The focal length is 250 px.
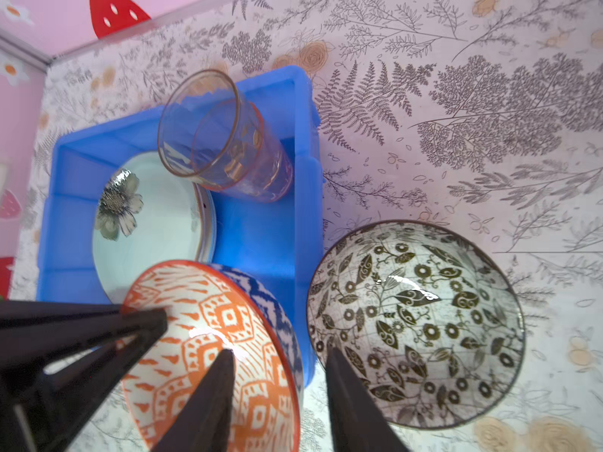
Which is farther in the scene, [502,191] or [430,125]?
[430,125]

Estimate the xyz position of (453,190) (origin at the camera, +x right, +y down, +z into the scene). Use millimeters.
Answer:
(143, -32, 256)

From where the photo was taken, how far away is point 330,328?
192 mm

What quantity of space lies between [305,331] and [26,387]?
145mm

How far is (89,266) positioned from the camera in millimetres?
347

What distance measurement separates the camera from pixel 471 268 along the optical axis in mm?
162

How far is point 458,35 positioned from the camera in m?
0.268

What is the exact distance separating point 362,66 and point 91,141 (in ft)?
1.155

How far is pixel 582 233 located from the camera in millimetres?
225

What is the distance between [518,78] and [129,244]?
47.6cm

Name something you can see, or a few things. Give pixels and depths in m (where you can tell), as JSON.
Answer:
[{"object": "pale green plate", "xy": [157, 231], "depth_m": 0.327}, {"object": "upright glass tumbler", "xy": [228, 148]}]

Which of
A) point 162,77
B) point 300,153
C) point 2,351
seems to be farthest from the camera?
point 162,77

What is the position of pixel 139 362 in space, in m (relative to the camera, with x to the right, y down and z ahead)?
(-0.102, 0.080, 0.152)

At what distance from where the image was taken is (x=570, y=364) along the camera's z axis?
0.220m

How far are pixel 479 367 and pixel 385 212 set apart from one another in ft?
0.476

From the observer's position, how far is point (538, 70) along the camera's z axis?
245mm

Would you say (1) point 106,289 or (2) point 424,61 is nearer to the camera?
(2) point 424,61

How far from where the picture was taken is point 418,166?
10.51 inches
